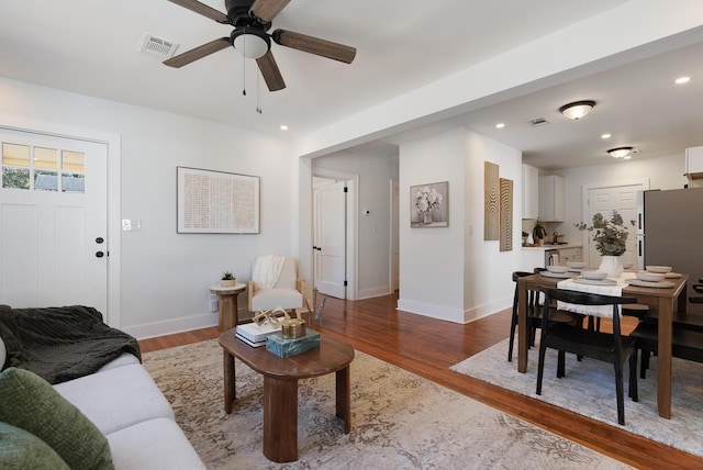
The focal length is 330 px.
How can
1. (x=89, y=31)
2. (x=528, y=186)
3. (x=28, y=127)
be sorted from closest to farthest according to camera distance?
1. (x=89, y=31)
2. (x=28, y=127)
3. (x=528, y=186)

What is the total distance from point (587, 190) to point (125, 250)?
7.65 meters

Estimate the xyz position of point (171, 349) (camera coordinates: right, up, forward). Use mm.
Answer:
(-1745, -1115, 3223)

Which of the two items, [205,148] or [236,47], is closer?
[236,47]

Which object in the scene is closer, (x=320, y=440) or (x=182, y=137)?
(x=320, y=440)

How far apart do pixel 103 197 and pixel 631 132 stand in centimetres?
627

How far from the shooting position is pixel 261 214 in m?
4.43

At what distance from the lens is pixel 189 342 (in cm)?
346

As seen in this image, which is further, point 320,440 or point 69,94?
point 69,94

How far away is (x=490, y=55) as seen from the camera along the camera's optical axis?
2.47 meters

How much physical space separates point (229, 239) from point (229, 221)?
236 millimetres

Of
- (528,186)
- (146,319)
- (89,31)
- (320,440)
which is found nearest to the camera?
(320,440)

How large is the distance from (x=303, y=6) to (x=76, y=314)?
2.55 meters

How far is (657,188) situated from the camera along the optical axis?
5598 millimetres

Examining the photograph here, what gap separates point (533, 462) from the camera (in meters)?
1.66

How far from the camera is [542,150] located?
17.2 ft

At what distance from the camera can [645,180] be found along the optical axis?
5.75 meters

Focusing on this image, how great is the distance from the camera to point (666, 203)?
372 centimetres

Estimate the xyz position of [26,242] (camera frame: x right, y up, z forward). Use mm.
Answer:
(-2935, -65, 3000)

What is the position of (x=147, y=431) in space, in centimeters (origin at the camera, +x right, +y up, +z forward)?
(-76, -73, 123)

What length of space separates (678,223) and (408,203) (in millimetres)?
3040

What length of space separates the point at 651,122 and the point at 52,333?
19.8ft

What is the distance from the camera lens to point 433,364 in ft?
9.49
